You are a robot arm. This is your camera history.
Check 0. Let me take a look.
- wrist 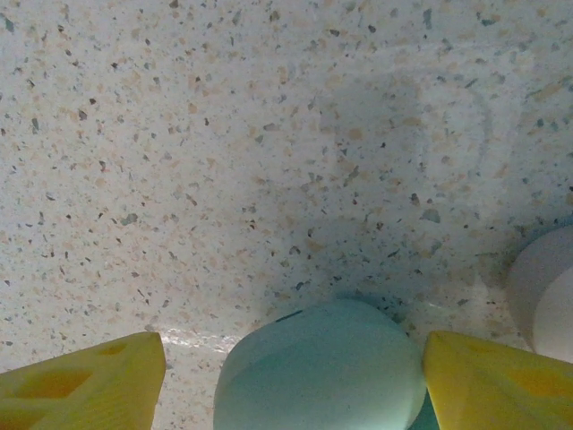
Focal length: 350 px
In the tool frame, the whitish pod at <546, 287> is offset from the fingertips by 6.0 cm right, 2.2 cm up and 0.2 cm back.
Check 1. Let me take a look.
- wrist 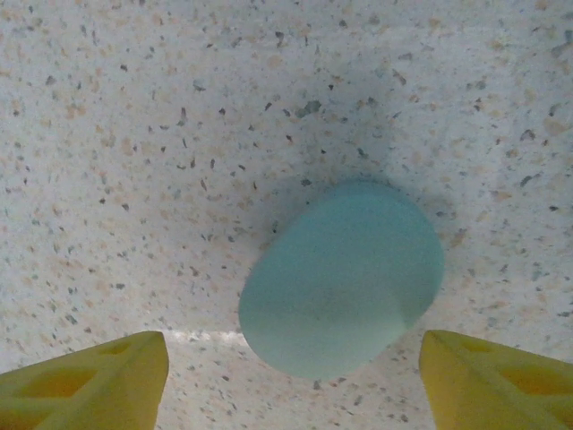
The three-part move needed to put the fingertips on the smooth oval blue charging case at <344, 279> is 1.4 cm right, 1.7 cm up and 0.7 cm forward.
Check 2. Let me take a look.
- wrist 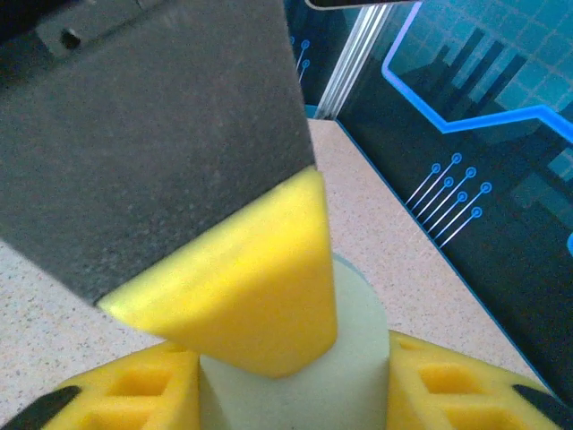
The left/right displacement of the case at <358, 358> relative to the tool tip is 1.4 cm right.
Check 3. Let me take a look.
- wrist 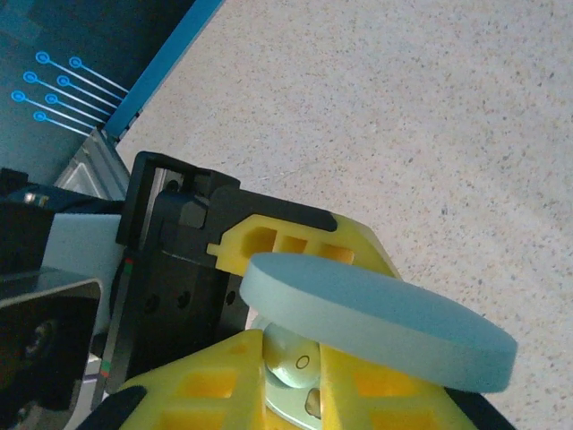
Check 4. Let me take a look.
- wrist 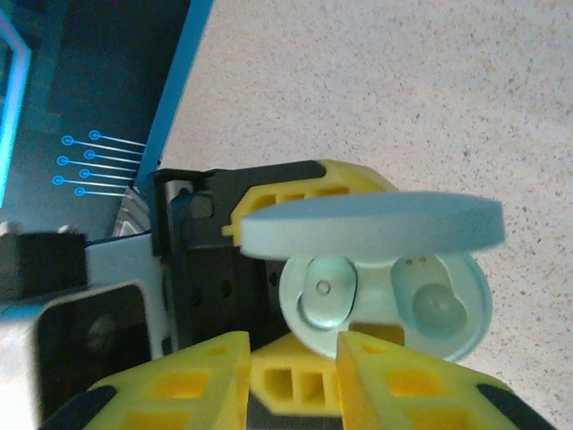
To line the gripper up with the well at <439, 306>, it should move 4.0 cm right and 0.8 cm up.
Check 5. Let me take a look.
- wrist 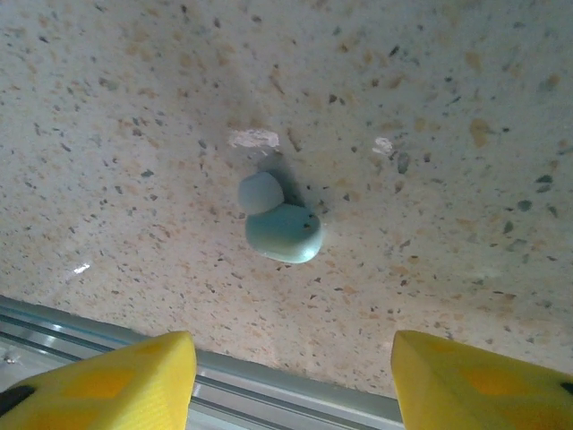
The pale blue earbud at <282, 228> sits 3.2 cm from the gripper's fingertips.
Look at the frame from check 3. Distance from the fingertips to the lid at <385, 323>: 4.0 cm.
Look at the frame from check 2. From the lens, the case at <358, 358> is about 7.6 cm away.
